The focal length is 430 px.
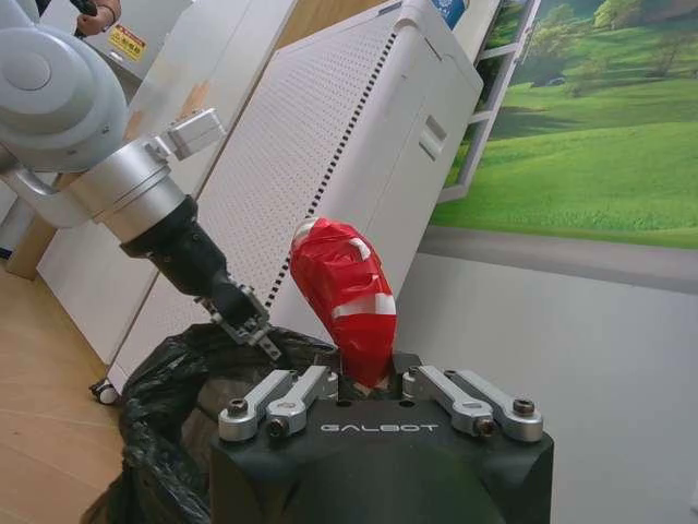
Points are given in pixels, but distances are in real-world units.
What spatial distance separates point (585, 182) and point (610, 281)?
24.9 cm

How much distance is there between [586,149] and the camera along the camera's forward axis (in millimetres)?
995

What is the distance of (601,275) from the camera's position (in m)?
0.86

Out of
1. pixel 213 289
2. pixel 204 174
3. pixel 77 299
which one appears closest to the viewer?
pixel 213 289

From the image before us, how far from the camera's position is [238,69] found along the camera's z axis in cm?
135.2

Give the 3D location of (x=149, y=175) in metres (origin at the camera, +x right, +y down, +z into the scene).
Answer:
(-0.145, -0.068, 0.318)

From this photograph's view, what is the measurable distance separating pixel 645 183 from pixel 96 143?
98.7 centimetres

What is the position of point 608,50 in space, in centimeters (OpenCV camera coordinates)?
(66.4, -54.1, 106.4)

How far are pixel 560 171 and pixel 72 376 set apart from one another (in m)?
1.34

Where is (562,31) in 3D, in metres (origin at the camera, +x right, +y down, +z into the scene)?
(0.614, -0.661, 1.191)

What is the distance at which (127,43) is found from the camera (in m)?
2.70

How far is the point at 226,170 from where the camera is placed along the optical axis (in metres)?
1.10

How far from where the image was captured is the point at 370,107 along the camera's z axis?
0.80 m

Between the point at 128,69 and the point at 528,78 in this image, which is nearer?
the point at 528,78

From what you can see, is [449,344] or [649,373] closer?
[649,373]

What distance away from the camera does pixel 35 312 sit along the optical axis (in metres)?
1.60

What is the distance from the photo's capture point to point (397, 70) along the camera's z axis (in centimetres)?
81.3

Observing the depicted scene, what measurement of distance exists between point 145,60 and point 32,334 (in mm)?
2147

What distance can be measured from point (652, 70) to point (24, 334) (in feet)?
6.02

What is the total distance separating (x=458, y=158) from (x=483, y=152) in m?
0.08

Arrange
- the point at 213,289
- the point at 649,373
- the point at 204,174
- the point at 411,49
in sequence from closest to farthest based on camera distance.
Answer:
the point at 213,289 → the point at 649,373 → the point at 411,49 → the point at 204,174

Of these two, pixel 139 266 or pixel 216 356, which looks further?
pixel 139 266

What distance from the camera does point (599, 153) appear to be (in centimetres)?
96.8
